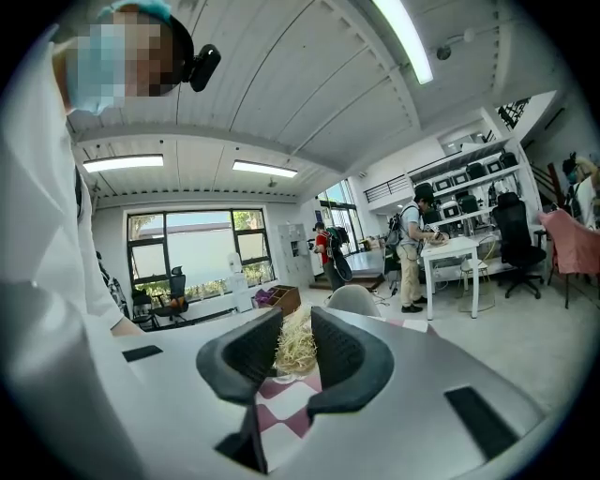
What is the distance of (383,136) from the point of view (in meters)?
2.23

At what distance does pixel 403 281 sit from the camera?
4.989ft

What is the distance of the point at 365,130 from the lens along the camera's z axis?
2072 mm

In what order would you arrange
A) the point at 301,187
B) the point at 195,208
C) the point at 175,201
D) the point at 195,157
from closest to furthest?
1. the point at 195,157
2. the point at 175,201
3. the point at 195,208
4. the point at 301,187

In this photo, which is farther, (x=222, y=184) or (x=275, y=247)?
(x=275, y=247)

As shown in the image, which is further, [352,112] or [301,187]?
[301,187]

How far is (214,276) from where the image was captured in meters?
3.14

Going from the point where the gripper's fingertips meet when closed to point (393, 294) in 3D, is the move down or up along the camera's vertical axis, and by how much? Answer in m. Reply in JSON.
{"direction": "down", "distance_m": 0.920}

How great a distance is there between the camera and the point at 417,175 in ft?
5.92

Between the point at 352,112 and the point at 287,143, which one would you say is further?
the point at 287,143

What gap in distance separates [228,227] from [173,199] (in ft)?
4.96

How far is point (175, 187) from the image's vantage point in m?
2.45

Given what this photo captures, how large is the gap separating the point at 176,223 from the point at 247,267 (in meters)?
2.12

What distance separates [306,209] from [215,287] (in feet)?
12.06

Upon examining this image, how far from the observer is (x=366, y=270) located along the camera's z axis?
10.470ft

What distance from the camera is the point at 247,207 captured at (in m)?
3.90

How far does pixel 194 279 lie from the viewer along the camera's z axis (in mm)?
2847

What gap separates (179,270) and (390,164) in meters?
8.44

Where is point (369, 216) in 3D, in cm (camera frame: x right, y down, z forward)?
(299.8, -88.7, 550.5)

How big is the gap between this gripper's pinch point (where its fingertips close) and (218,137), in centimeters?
225.4

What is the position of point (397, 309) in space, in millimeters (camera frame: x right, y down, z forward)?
(1424, 1033, 1643)

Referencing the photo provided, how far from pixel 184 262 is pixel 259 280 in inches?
77.95

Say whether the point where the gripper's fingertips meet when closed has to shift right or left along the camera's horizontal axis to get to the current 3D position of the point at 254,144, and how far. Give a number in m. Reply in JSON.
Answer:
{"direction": "left", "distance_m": 0.640}

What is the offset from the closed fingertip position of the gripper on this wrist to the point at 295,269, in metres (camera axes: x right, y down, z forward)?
(-0.048, 0.783, 3.515)

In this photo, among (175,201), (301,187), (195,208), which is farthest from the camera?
(301,187)

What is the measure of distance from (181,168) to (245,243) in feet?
7.76

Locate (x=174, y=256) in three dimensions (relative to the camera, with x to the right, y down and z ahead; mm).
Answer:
(-2861, 445, 2678)
